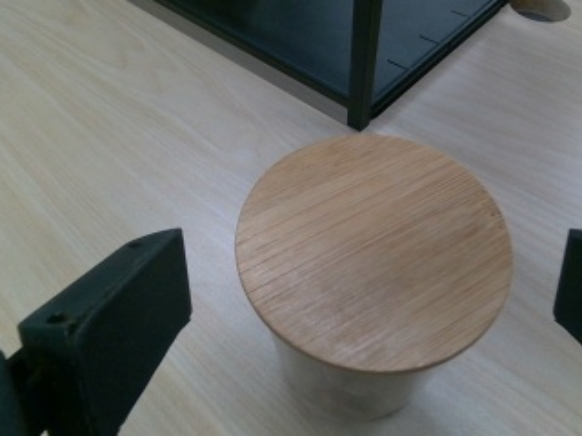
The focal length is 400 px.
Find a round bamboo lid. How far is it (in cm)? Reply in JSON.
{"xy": [373, 247], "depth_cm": 9.5}
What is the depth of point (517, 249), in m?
0.19
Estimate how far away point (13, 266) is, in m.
0.18
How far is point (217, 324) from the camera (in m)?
0.17
